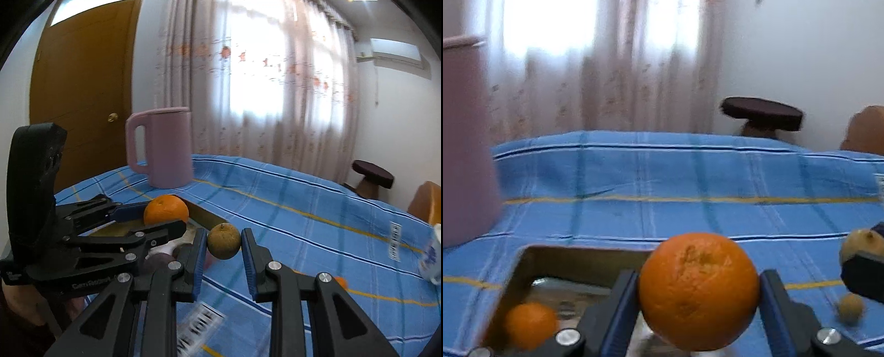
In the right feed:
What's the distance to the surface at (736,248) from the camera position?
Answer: around 0.112 m
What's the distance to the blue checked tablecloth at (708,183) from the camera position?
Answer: around 0.405 m
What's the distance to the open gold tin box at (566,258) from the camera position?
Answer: around 0.232 m
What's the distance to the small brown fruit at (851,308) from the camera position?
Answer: around 0.206 m
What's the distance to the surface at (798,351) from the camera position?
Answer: around 0.065 m
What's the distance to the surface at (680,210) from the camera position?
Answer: around 0.369 m
